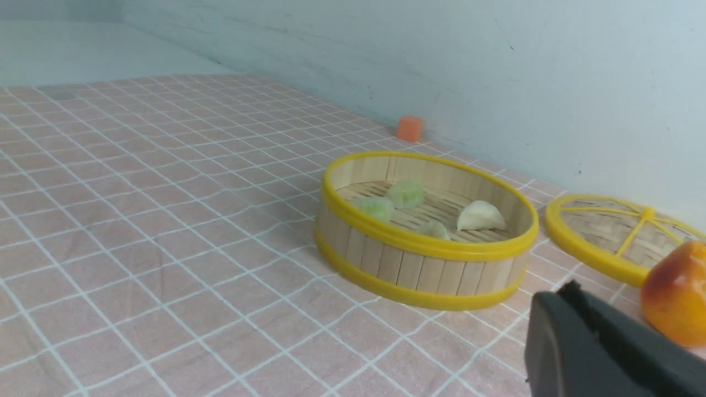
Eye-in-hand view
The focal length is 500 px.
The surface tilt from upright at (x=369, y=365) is 90°.
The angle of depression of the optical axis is 24°.
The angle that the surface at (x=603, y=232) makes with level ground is 4°.
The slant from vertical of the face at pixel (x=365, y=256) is 1°.
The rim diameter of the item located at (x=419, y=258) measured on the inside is 20 cm.
